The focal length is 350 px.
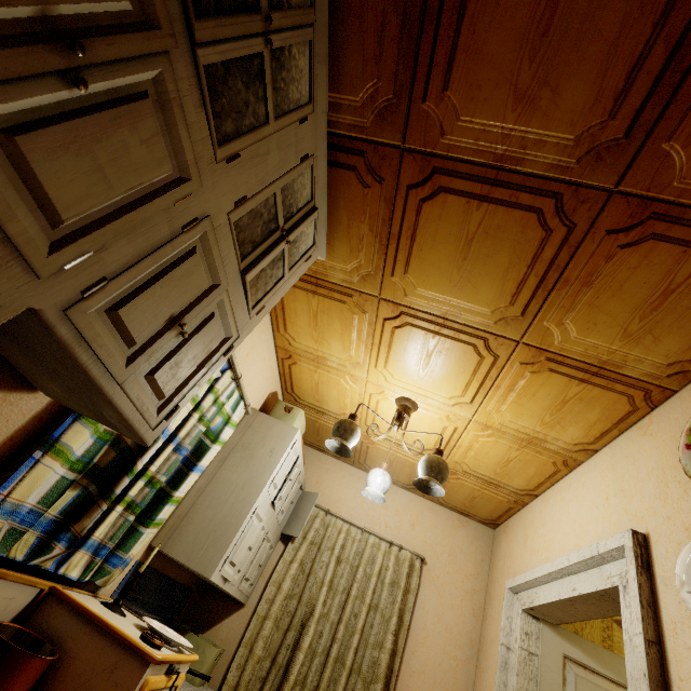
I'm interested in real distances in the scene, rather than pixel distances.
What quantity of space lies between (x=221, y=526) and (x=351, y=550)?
157cm

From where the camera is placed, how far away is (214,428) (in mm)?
2312

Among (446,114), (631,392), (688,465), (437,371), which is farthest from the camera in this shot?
(437,371)

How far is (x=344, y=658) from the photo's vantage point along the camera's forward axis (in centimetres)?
280

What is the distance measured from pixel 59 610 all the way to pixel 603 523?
271cm

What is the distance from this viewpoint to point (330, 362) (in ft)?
9.11

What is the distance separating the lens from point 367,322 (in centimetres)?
230

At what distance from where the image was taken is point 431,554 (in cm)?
341

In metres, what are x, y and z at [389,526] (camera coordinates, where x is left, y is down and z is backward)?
(-0.45, 1.87, -3.56)

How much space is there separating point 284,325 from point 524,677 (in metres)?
2.86

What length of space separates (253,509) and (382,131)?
7.77 feet

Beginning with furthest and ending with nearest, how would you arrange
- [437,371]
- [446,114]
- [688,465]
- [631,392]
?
1. [437,371]
2. [631,392]
3. [688,465]
4. [446,114]

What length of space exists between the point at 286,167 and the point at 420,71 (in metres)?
0.61

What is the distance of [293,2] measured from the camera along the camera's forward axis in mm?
1062

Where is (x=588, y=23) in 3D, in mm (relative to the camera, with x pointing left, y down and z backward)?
(-740, -979, -1050)

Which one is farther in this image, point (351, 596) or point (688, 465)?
point (351, 596)

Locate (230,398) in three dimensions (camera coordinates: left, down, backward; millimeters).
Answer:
(798, 371, -2398)

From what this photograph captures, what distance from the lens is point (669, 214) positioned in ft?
4.19

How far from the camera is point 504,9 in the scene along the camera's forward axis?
1.10m

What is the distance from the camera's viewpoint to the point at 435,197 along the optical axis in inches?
62.2

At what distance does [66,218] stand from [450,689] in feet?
12.9

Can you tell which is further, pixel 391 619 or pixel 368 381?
pixel 391 619

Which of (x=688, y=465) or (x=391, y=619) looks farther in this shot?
(x=391, y=619)
